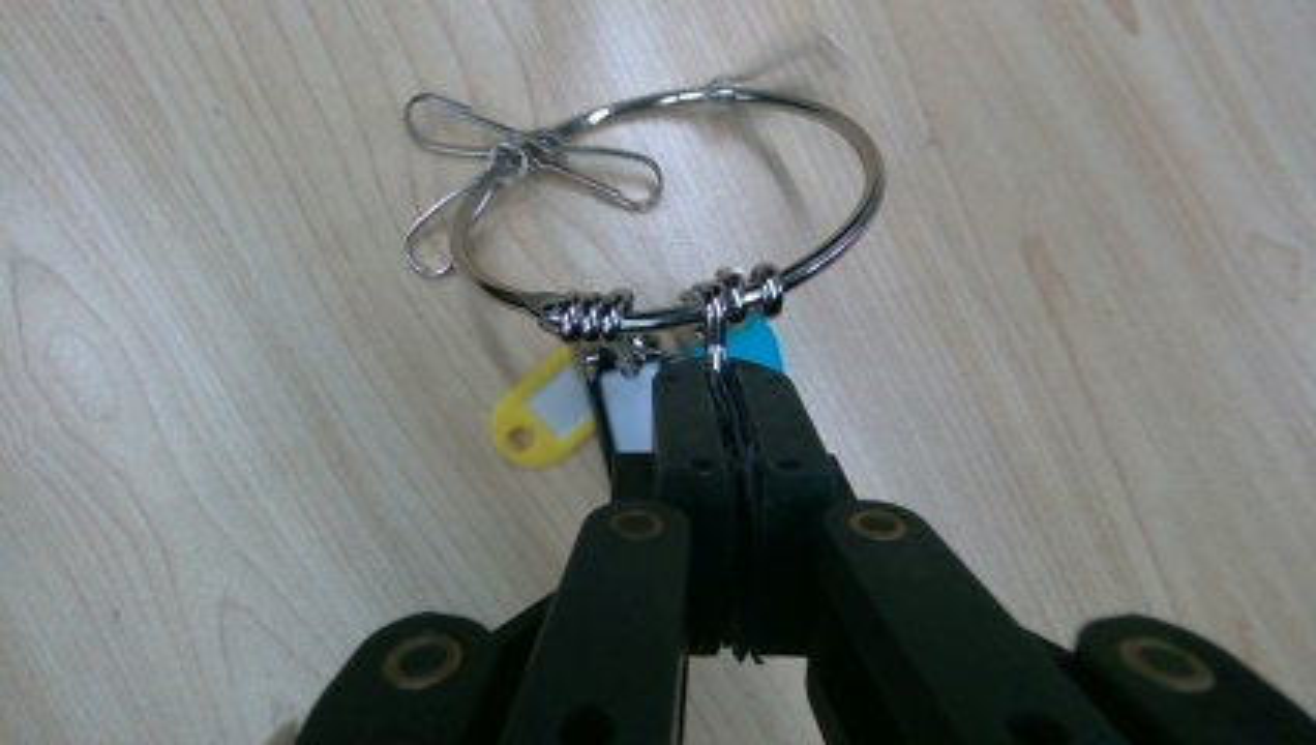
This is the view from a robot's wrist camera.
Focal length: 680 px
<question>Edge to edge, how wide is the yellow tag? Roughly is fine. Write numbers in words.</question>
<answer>one inch</answer>
